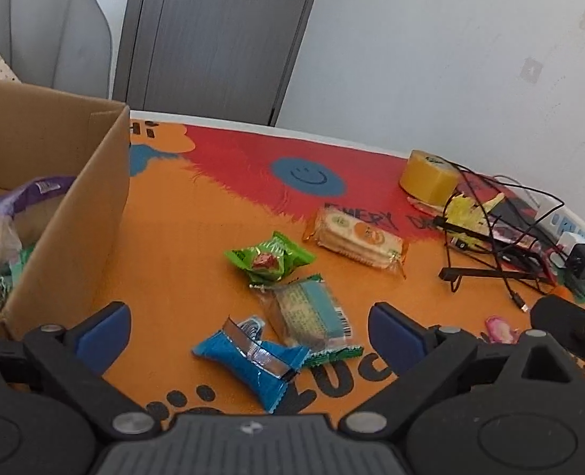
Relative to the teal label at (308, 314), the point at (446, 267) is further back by 114 mm.
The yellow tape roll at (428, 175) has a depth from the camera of 512 mm.
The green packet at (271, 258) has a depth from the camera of 296 mm.
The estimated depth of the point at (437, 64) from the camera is 1022 mm.
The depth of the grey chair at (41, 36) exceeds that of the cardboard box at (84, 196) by 502 mm.
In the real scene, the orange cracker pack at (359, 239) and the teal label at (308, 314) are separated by 115 mm, point to point.
